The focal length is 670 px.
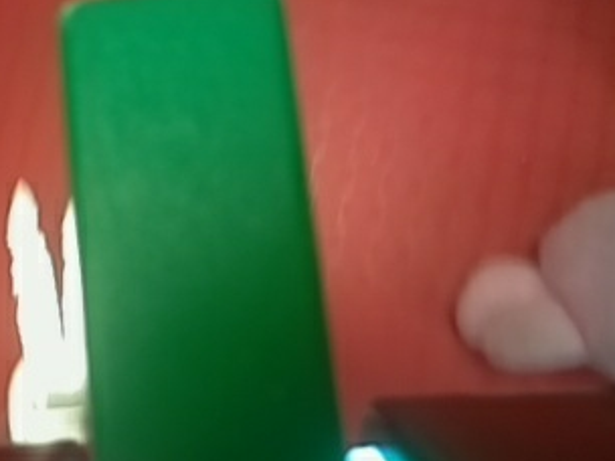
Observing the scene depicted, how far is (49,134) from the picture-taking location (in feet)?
0.56

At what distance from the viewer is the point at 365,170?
0.564 ft

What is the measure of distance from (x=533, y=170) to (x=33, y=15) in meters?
0.14

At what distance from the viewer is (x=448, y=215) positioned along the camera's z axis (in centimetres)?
17.1

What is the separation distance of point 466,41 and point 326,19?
0.118ft

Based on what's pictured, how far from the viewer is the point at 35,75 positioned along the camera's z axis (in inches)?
6.79

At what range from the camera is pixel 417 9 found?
176mm

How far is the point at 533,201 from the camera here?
172 millimetres

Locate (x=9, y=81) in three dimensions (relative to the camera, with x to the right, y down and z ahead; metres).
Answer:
(-0.080, -0.040, 0.172)

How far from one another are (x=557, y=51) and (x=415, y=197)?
0.05m

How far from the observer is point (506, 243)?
0.558 ft

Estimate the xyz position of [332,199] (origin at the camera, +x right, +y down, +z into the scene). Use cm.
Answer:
(0.6, -0.8, 17.0)

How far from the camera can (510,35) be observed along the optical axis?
176mm

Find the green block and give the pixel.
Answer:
(195, 348)
